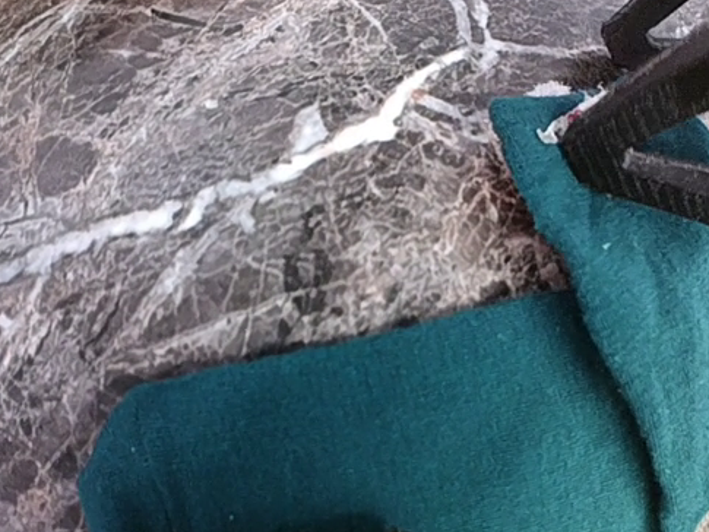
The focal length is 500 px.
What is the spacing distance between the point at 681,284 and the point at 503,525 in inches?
2.63

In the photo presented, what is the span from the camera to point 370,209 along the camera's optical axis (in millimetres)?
113

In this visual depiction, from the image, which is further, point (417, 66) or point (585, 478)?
point (417, 66)

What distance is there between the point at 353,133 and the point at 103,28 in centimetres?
7.4

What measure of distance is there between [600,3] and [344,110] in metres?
0.109

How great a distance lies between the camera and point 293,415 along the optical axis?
0.313 ft

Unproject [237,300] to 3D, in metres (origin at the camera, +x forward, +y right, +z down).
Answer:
(0.104, -0.025, 0.007)

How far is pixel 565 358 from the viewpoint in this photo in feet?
0.348

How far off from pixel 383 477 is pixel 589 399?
0.050 meters

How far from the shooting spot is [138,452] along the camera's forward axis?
8.7 cm

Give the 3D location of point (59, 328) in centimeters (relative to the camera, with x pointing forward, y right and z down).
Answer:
(9.5, -6.4, 1.3)

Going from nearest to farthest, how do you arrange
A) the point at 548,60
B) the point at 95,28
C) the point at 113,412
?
the point at 113,412
the point at 95,28
the point at 548,60

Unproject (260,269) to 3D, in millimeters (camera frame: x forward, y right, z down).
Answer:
(106, -20, 1)

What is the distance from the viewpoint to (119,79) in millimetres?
110

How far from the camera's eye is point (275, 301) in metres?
0.105

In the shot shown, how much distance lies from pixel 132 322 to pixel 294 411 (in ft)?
0.128

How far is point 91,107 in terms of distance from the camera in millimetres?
107

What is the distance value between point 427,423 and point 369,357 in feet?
0.060

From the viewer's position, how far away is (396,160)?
117 millimetres

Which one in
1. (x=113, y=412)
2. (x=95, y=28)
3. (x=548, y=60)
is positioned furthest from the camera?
(x=548, y=60)

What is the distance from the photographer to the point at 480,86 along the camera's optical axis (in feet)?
0.416

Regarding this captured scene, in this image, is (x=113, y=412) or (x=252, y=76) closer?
(x=113, y=412)

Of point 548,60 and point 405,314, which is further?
point 548,60
